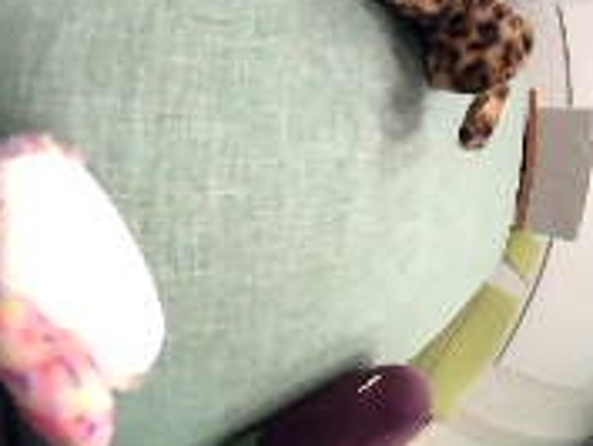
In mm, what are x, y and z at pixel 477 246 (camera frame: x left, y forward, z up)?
(-253, 325, -47)

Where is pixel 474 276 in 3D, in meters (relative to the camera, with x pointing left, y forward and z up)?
(-0.281, 0.369, -0.100)

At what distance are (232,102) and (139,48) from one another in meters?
0.037

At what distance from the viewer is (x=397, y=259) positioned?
0.180 m

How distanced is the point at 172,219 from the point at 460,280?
1.187ft

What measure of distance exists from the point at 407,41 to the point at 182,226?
0.159 metres

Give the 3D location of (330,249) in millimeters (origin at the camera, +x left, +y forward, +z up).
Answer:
(-17, 134, -14)

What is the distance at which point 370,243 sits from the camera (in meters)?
0.153

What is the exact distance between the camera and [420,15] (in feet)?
0.335

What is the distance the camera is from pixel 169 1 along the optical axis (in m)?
0.053

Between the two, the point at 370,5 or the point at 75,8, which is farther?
the point at 370,5

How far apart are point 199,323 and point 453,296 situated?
1.115ft

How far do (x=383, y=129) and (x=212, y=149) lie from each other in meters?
0.094

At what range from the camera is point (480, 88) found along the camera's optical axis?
0.371 feet

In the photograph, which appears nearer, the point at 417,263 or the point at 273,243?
the point at 273,243

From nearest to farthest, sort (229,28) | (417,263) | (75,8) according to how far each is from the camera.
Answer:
1. (75,8)
2. (229,28)
3. (417,263)

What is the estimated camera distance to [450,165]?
7.63 inches

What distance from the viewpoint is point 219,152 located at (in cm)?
8.3

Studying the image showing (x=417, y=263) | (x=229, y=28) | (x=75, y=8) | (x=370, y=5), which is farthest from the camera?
(x=417, y=263)

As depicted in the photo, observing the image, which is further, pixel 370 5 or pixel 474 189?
pixel 474 189

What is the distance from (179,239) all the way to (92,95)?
2.23 inches

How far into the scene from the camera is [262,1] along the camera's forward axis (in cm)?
7.0

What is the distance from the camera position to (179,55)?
0.062 m
